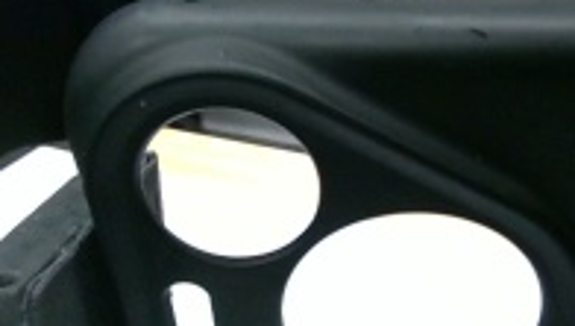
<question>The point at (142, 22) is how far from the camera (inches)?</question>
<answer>2.7 in</answer>
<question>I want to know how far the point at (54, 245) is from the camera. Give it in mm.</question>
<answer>77 mm</answer>
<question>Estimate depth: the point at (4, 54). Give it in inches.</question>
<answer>60.3 in</answer>
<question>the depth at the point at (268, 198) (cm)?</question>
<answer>53.8 cm</answer>
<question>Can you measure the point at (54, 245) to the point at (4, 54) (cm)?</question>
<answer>159.9 cm</answer>
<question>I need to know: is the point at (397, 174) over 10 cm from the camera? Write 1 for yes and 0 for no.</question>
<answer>0</answer>
